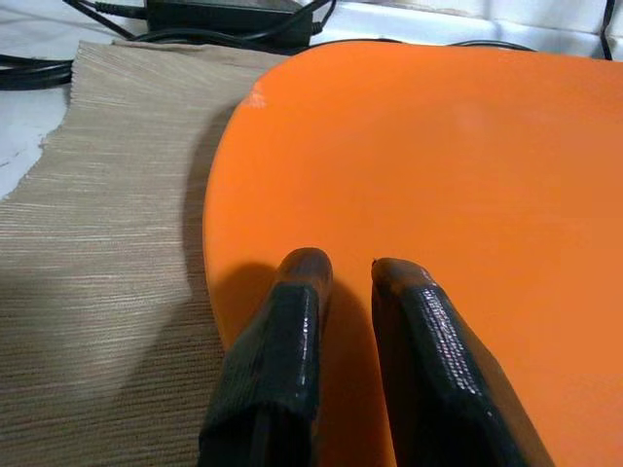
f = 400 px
the surface at (149, 420) z distance from camera	9.1 cm.
the surface at (12, 352) z distance from camera	9.9 cm.
the surface at (125, 237) z distance from camera	13.3 cm.
the surface at (214, 407) z distance from camera	6.0 cm.
the surface at (192, 265) z distance from camera	12.5 cm.
the surface at (72, 231) z distance from camera	13.3 cm.
depth reading for the surface at (178, 438)	8.8 cm.
